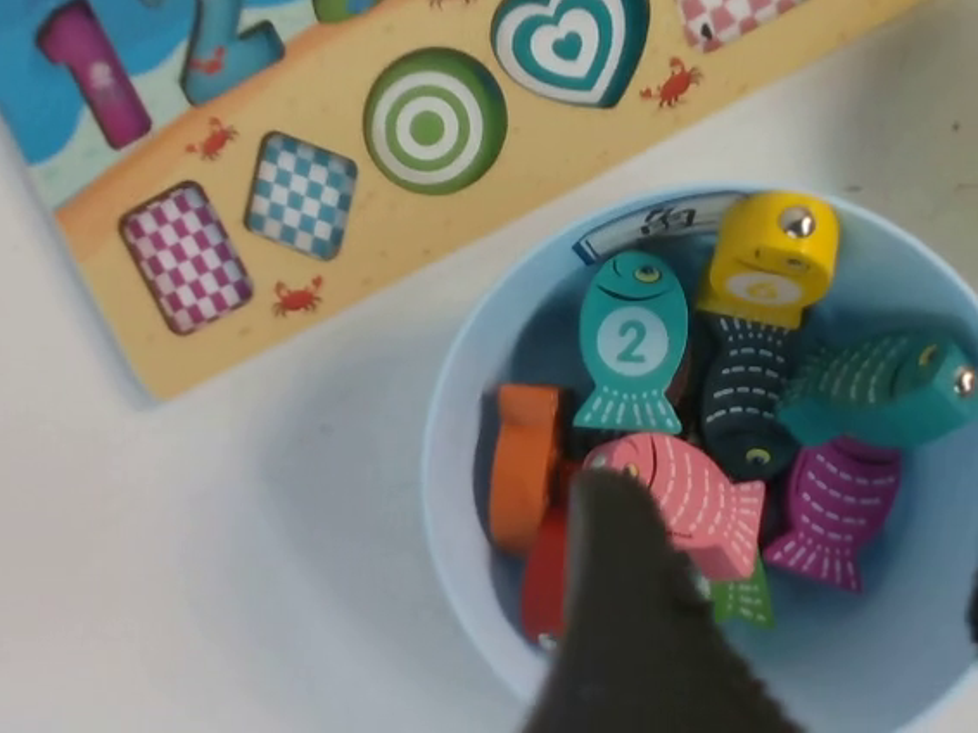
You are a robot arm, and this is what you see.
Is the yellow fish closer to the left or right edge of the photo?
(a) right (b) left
(a)
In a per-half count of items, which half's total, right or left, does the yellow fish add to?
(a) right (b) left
(a)
